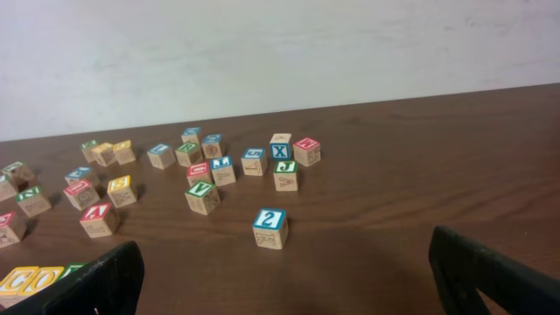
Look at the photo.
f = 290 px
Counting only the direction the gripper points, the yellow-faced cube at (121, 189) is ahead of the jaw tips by 26.5 centimetres.
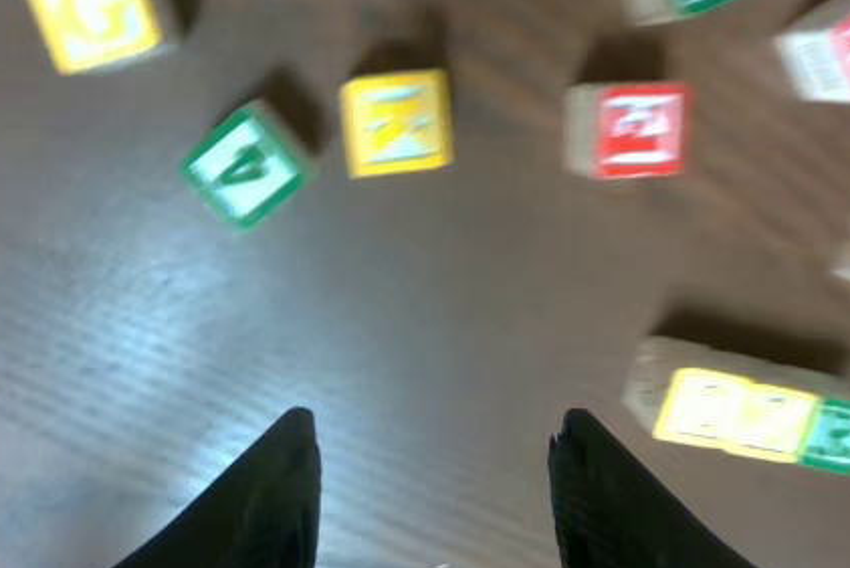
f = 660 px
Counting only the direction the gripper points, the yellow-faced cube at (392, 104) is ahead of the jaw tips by 12.9 centimetres.
